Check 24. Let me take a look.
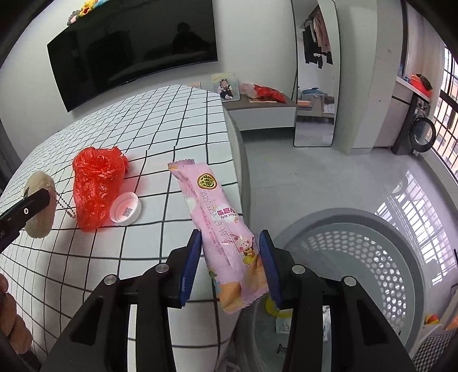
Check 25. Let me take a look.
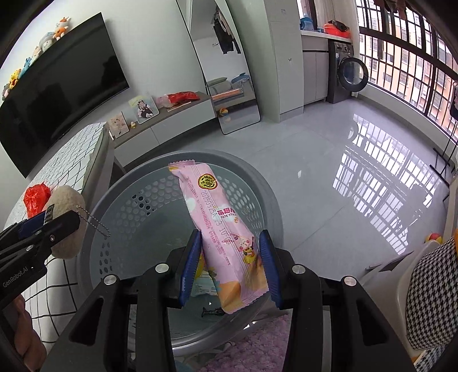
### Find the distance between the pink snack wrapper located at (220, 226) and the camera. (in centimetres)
approx. 11.3 centimeters

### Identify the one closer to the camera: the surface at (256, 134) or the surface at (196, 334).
the surface at (196, 334)

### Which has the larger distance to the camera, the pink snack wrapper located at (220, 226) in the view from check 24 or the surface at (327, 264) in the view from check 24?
the surface at (327, 264) in the view from check 24

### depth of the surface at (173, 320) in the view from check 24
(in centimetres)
approx. 10.5 centimeters

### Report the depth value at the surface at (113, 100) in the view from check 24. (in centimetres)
approx. 108.2 centimeters

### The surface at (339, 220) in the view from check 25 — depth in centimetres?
approx. 83.9 centimeters

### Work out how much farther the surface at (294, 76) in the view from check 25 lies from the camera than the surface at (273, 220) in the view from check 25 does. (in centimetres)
approx. 108.4 centimeters

